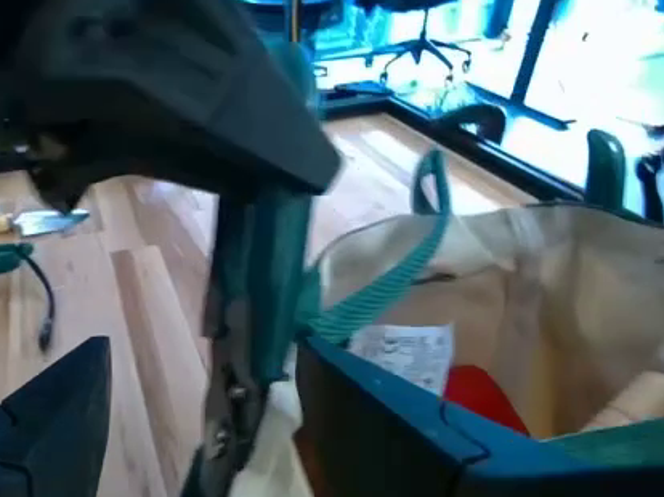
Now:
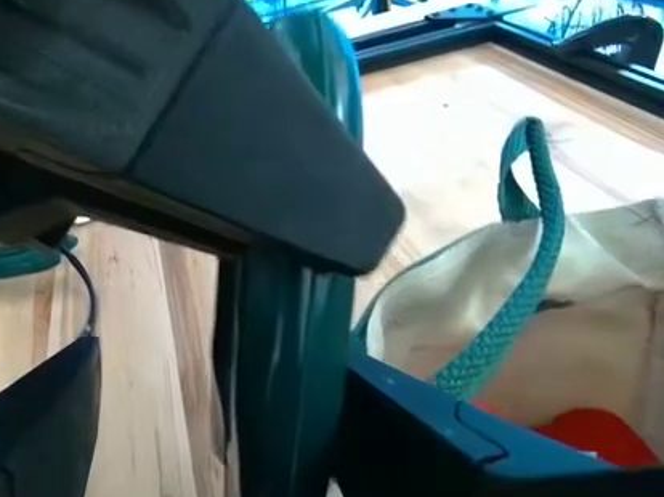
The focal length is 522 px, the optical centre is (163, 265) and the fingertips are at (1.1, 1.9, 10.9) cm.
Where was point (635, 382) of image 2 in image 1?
[496, 344]
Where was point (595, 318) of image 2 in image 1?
[470, 290]
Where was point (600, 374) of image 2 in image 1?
[474, 337]
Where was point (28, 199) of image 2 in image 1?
[108, 154]
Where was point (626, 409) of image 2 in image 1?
[490, 365]
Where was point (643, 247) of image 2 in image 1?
[499, 239]
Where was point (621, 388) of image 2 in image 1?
[487, 349]
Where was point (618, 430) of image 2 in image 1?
[487, 384]
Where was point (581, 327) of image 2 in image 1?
[461, 297]
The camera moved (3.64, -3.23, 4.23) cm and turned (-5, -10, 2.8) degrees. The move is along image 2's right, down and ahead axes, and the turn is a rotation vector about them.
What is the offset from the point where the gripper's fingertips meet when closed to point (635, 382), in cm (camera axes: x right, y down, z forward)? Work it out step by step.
Same point in image 1: (496, 344)
Lens distortion: small
Corrected for the turn = (496, 344) rotated by (5, 10, -2.8) degrees = (641, 285)
Shift in y = 285 - 382 = -97 px
Pixels from centre = 285 - 265 = 20 px
Depth = (focal length · move down - pixels from centre · move ahead) / shift = (522 · (-3.23) - 20 · 4.23) / (-97) = (-1686.06 - 84.6) / (-97) = -1770.66 / (-97) = 18.3 cm
Right of the camera ≈ 16.8 cm
Down from the camera ≈ 4.1 cm
Offset = (right, down, depth) - fingertips = (16.8, 4.1, 18.3) - (1.1, 1.9, 10.9) = (15.7, 2.2, 7.4) cm
Is that point where the fingertips would close? no
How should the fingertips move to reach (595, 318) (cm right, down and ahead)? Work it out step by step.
Same point in image 1: (470, 290)
Lens distortion: small
Corrected for the turn = (470, 290) rotated by (5, 10, -2.8) degrees = (608, 225)
Shift in y = 225 - 318 = -93 px
Pixels from centre = 225 - 265 = -40 px
Depth = (focal length · move down - pixels from centre · move ahead) / shift = (522 · (-3.23) - (-40) · 4.23) / (-93) = (-1686.06 - (-169.2)) / (-93) = -1516.86 / (-93) = 16.3 cm
Right of the camera ≈ 13.7 cm
Down from the camera ≈ 1.7 cm
Offset = (right, down, depth) - fingertips = (13.7, 1.7, 16.3) - (1.1, 1.9, 10.9) = (12.6, -0.2, 5.4) cm
Is that point where the fingertips would close? no
